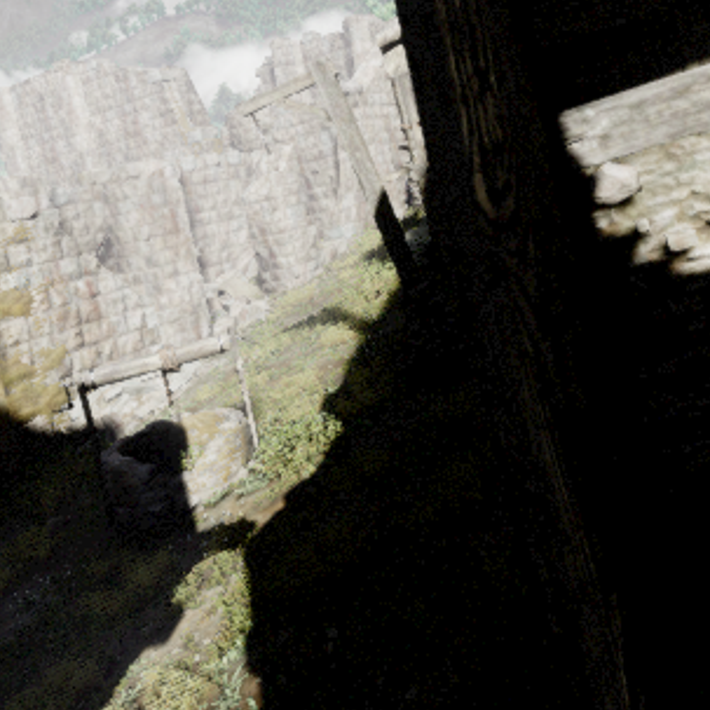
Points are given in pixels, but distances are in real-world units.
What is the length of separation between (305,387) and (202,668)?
6.53 m

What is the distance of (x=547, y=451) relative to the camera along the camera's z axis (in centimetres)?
302

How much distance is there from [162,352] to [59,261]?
6.50 meters

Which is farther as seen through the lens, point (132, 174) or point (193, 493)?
point (132, 174)

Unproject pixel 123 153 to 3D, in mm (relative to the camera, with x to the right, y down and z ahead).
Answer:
(-9961, -8821, 32333)

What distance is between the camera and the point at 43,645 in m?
9.44

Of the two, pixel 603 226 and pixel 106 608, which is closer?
pixel 603 226

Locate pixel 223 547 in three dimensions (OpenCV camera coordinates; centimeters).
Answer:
(-139, 199, 898)

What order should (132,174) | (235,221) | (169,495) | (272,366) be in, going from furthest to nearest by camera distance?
(235,221)
(132,174)
(272,366)
(169,495)

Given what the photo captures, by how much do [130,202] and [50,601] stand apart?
9587mm

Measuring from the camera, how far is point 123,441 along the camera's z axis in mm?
11562

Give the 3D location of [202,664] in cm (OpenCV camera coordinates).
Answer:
(-125, 253, 722)

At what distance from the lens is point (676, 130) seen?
4566 millimetres

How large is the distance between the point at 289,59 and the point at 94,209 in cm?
1783

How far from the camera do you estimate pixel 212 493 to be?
1069 centimetres

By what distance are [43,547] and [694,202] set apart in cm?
1075

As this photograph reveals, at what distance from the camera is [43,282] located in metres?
15.9

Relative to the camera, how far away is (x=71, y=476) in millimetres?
14106

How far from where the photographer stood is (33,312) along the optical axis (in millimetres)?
15725

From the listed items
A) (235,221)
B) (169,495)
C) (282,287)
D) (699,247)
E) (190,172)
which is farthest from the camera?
(235,221)

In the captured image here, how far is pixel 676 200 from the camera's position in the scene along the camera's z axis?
15.5 ft

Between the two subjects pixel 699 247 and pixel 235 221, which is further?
pixel 235 221

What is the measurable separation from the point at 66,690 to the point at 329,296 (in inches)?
482
